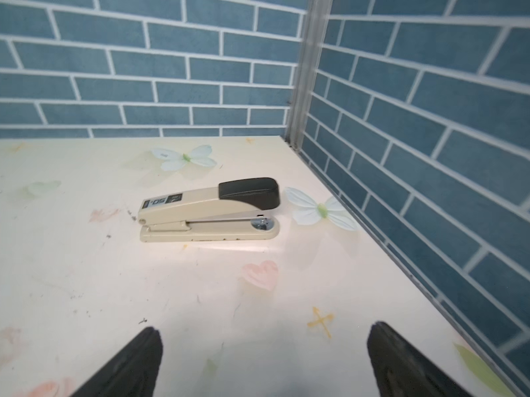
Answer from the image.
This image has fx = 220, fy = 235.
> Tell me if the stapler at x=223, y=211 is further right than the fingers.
No
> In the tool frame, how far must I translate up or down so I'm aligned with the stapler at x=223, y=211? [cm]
2.4 centimeters down
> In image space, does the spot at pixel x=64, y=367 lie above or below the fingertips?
Below
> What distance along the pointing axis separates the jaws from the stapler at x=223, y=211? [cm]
14.1 centimeters
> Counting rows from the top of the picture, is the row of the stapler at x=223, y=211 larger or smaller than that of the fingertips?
Smaller
